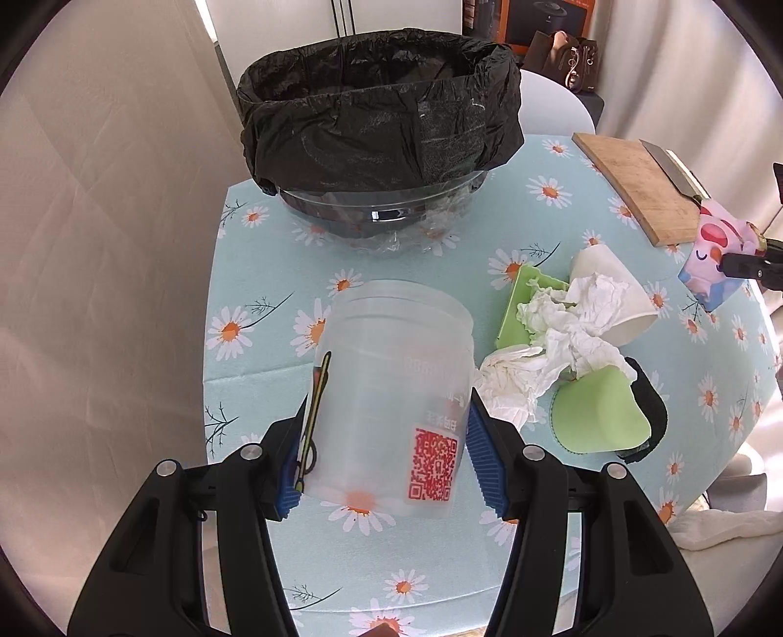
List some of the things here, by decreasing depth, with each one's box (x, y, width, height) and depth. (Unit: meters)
1. white chair: [519, 70, 76, 67], 0.439 m
2. green plastic container: [496, 265, 72, 84], 0.240 m
3. crumpled white tissue: [474, 274, 163, 155], 0.211 m
4. white paper cup: [571, 244, 86, 103], 0.182 m
5. trash bin with black bag: [237, 29, 287, 221], 0.162 m
6. green plastic cup: [551, 366, 100, 88], 0.160 m

